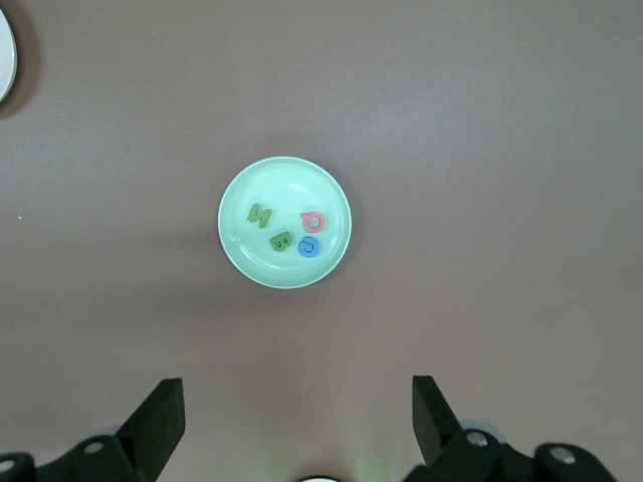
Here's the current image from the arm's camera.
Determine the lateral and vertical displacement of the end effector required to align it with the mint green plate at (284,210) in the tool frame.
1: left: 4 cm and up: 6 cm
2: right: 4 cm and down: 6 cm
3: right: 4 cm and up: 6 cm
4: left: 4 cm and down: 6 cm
1
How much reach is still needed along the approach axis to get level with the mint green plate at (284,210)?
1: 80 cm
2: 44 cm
2
